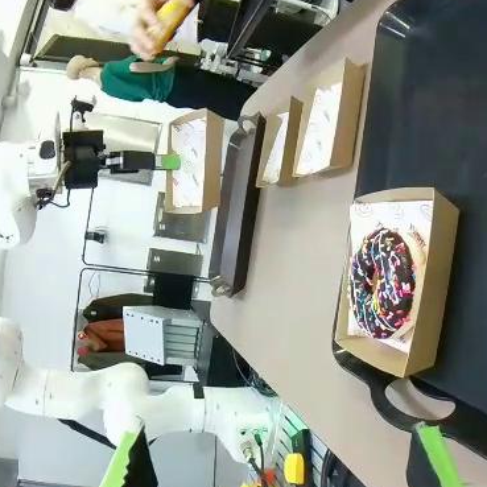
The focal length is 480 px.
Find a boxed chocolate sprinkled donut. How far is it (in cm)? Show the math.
Location: (401, 239)
Edges: (384, 371), (407, 189)
Size in pixels = √((407 - 384)² + (371 - 189)²) = 183 px
Actual size ≈ 15.1 cm
Distance = focal length × actual size / size in pixels = 480 × 15.1 / 183 = 39.6 cm
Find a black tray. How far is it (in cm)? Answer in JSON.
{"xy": [483, 98], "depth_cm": 32.7}
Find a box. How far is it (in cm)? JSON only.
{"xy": [195, 133], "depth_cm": 65.8}
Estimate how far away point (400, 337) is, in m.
0.376
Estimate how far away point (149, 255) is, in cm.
461.3
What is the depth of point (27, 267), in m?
4.259
